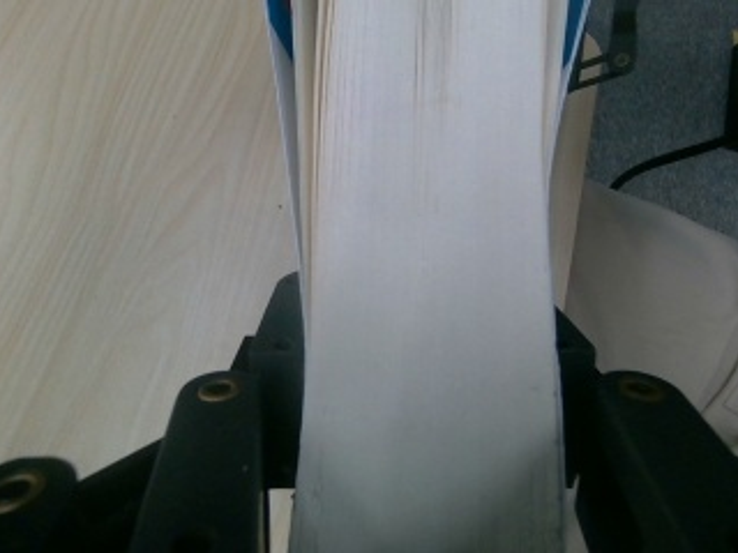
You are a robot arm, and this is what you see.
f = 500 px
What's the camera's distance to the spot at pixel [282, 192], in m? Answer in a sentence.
The spot at pixel [282, 192] has a depth from the camera of 0.330 m.
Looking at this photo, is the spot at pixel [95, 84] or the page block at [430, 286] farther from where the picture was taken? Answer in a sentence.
Between the page block at [430, 286] and the spot at pixel [95, 84], the one that lies farther from the camera is the spot at pixel [95, 84].
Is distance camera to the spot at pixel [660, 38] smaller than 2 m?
yep
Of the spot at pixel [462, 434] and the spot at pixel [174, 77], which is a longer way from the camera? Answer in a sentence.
Of the pair the spot at pixel [462, 434] and the spot at pixel [174, 77], the one farther out is the spot at pixel [174, 77].
